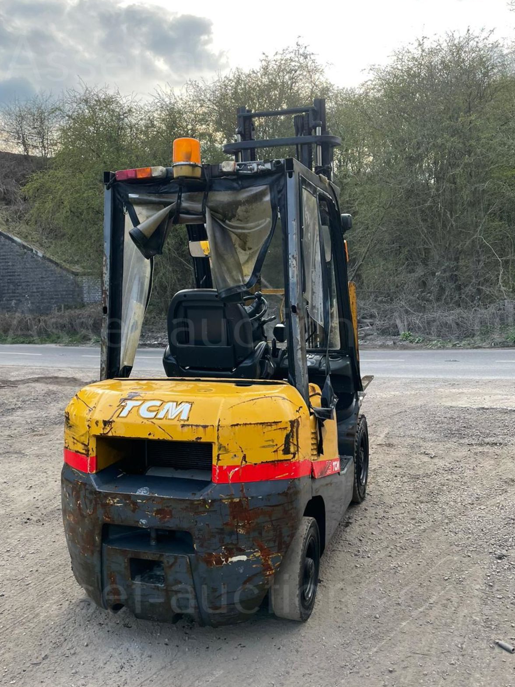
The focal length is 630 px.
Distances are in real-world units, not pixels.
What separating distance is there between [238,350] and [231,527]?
3.52 ft

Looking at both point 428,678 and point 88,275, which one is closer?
point 428,678

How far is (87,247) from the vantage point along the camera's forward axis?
2284 cm

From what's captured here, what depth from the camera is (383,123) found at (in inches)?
719

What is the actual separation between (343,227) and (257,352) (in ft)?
4.20

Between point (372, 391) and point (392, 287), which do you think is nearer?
point (372, 391)

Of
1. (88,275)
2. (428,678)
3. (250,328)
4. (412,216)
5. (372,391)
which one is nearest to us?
(428,678)

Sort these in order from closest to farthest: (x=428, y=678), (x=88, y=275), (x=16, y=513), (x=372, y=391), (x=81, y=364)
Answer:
1. (x=428, y=678)
2. (x=16, y=513)
3. (x=372, y=391)
4. (x=81, y=364)
5. (x=88, y=275)

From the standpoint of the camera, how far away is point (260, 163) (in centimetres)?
337

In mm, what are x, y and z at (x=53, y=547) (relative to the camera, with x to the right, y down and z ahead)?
(-1535, 1535, 4777)

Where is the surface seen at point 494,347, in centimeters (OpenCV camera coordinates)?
(591, 8, 1575)

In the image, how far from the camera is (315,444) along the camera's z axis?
353 cm

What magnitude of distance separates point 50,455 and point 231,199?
4964mm

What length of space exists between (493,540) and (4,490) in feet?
14.6

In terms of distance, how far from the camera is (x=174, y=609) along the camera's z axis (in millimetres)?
3156

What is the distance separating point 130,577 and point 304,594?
0.98 m

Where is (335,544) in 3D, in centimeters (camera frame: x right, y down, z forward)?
(56, 145, 459)

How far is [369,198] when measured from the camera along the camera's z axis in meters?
18.8

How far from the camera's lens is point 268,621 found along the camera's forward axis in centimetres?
362

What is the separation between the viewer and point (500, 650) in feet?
10.8

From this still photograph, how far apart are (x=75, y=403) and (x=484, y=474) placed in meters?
4.19

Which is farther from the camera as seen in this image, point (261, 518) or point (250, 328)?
point (250, 328)

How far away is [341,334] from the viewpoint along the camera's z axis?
4.90 meters
